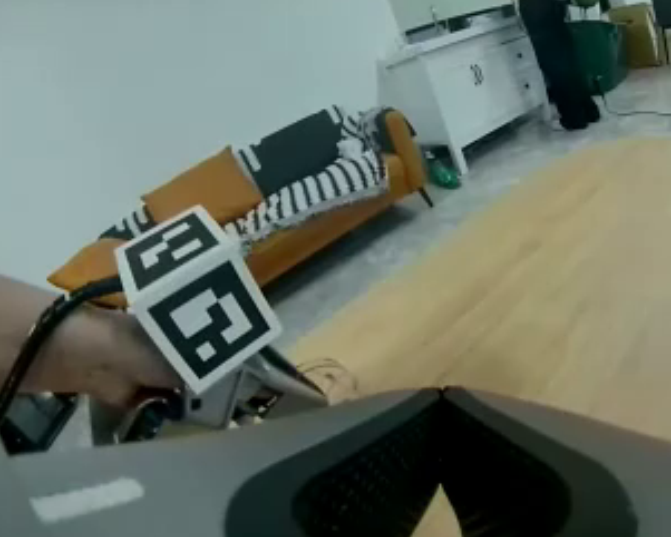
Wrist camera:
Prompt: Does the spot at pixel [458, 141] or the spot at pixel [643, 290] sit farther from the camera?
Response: The spot at pixel [458, 141]

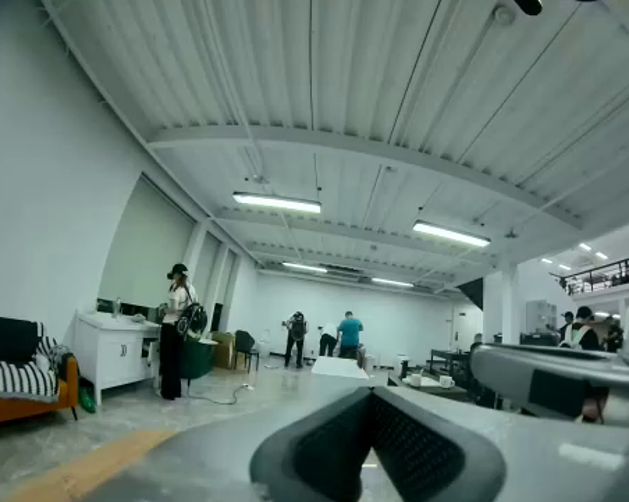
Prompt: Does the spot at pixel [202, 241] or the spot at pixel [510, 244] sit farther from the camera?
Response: The spot at pixel [202, 241]

